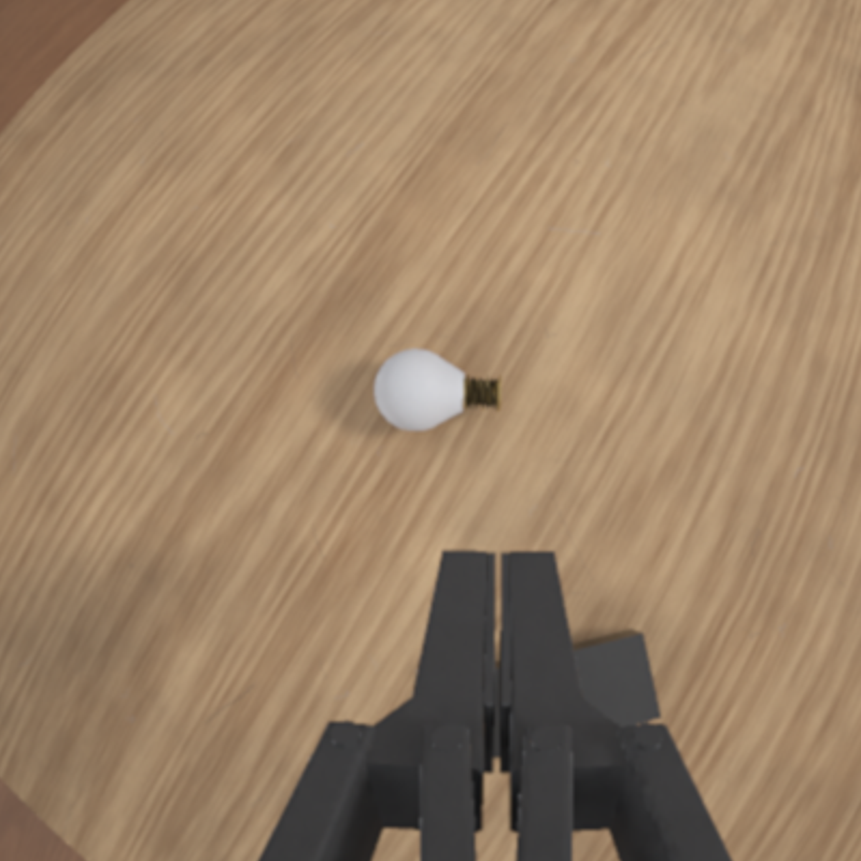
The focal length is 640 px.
[request] Work out how far the gripper fingertips are from the spot at pixel <786, 373>.
[reply] The gap is 0.182 meters.
[request] How far up or down in the gripper frame must the TCP shift to be aligned with the bulb near <429, 390>?
[reply] Just 0.005 meters up.
[request] how much to nudge the hand left or right for the spot at pixel <429, 571>
[reply] That's 0.026 meters to the left.
[request] Distance from the end of the fingers to the spot at pixel <394, 392>, please.
[reply] 0.103 meters in a straight line.
[request] what's the side-to-side gap from the fingers to the bulb near <429, 390>
[reply] Best guess: 0.024 meters to the left.
[request] Along the tool's pointing axis, how far past the tip is the bulb near <429, 390>?
[reply] Roughly 0.097 meters ahead of the tips.
[request] What's the approach distance from the fingertips to the spot at pixel <429, 571>?
[reply] 0.078 meters or so.
